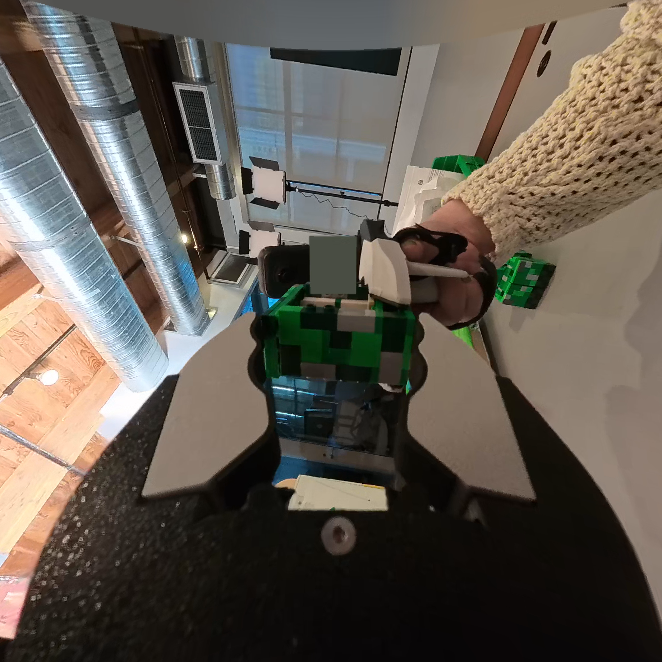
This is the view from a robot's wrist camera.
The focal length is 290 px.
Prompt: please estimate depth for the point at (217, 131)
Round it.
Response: Roughly 304 cm.

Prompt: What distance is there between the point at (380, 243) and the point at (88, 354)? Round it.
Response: Roughly 364 cm.

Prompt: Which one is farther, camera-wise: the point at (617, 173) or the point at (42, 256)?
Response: The point at (42, 256).

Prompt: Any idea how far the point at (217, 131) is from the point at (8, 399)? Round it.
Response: Roughly 299 cm.

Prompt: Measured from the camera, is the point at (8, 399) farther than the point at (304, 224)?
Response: No.

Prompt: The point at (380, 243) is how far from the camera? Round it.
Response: Roughly 16 cm.

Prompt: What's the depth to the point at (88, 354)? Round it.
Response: Roughly 289 cm.

